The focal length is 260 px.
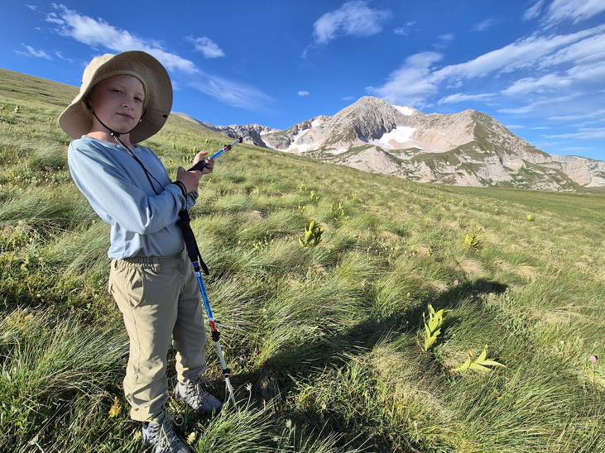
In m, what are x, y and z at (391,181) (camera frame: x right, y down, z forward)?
(8.49, -4.33, 25.28)

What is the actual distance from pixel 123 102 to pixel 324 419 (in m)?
2.85

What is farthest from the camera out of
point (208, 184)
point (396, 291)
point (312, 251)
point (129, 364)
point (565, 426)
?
point (208, 184)

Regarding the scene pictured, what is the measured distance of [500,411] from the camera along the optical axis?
2.16 m

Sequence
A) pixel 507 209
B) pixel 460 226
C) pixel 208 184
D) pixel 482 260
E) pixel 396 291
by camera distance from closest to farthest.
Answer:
pixel 396 291
pixel 482 260
pixel 208 184
pixel 460 226
pixel 507 209

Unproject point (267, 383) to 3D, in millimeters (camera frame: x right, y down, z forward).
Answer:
(-326, 1444, 2320)

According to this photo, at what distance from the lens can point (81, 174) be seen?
4.69ft

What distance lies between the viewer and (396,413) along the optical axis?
2.17m

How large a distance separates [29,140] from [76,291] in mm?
7333

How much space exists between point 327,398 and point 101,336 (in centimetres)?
203

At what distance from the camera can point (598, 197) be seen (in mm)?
71965

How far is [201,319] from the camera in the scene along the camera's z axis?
210 cm

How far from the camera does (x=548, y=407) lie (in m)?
2.24

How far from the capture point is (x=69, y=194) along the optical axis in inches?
180

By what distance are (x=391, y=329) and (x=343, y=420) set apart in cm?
126

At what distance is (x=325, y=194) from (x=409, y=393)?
8723 mm

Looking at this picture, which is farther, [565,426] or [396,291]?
[396,291]

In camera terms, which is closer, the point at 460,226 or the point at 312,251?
the point at 312,251

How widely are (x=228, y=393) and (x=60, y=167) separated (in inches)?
282

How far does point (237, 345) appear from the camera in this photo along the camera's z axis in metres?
2.60

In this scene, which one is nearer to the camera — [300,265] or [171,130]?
[300,265]

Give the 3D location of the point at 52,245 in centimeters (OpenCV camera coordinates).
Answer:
(-310, 24, 308)

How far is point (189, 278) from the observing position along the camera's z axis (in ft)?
6.56
